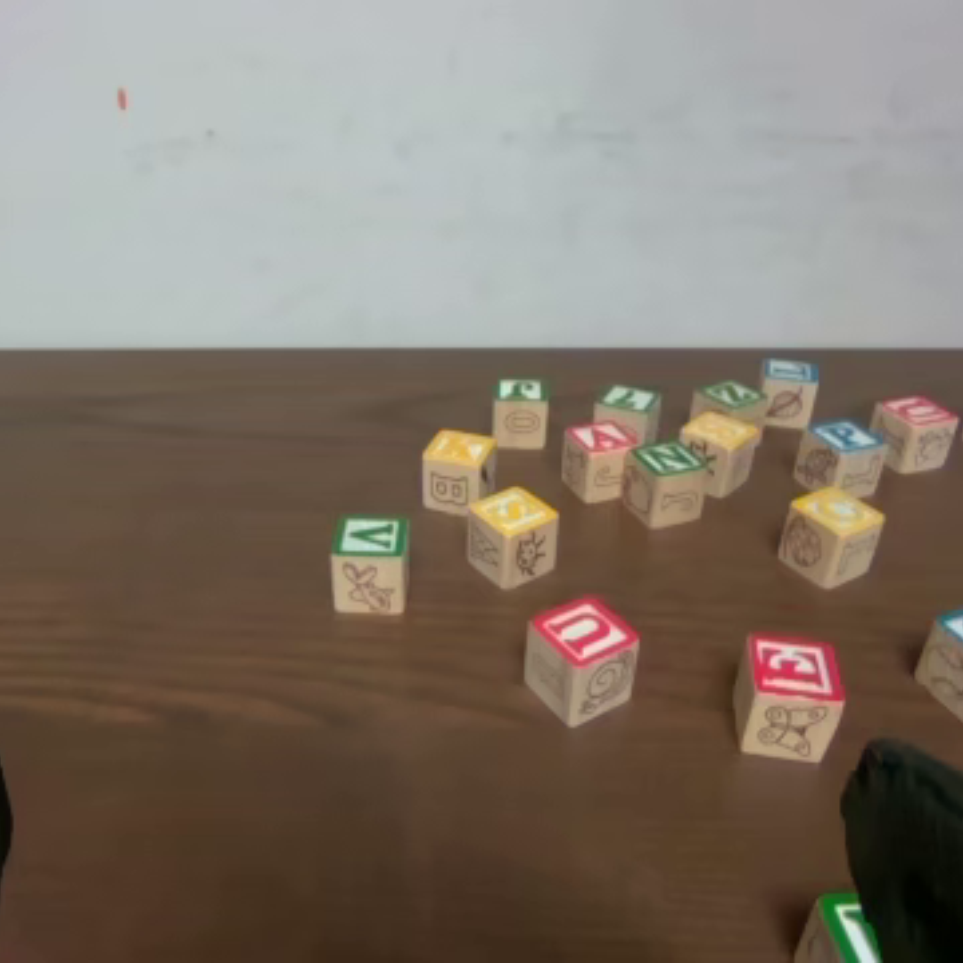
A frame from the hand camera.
**Question:** If the robot visits the yellow-faced cube at column 514, row 522 first and then the yellow block at column 825, row 506, which way does it travel between them, left or right?
**Answer:** Right.

**Question:** Suppose the yellow-faced cube at column 514, row 522 and the yellow block at column 825, row 506 switched positions. On which side of the yellow block at column 825, row 506 would the yellow-faced cube at column 514, row 522 then be, right or left?
**Answer:** Right.

